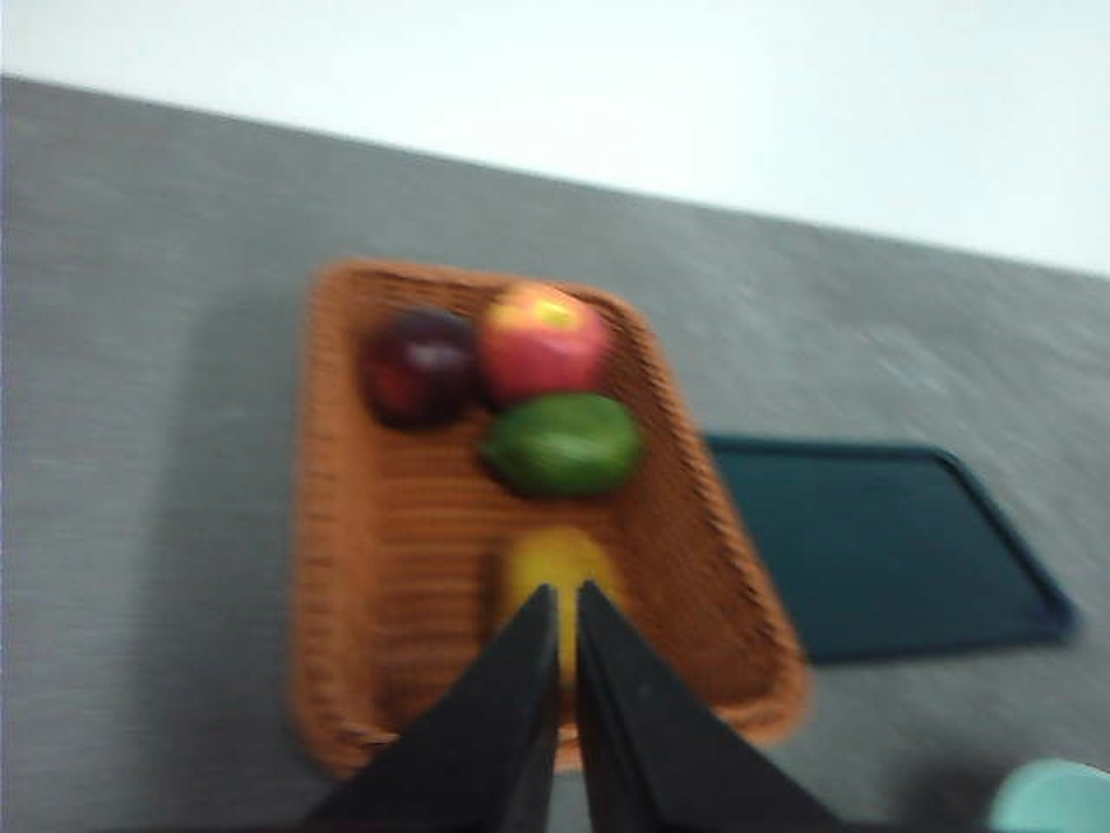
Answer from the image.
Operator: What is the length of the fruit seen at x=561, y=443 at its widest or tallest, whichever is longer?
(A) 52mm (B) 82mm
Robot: (B) 82mm
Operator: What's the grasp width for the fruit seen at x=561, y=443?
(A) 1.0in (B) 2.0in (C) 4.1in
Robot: (B) 2.0in
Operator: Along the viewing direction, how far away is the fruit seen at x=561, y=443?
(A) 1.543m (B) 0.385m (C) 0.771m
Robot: (B) 0.385m
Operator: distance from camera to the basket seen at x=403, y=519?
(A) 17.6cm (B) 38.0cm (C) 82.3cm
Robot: (B) 38.0cm
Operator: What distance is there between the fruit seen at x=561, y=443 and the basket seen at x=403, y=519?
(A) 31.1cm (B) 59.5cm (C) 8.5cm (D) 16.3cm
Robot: (C) 8.5cm
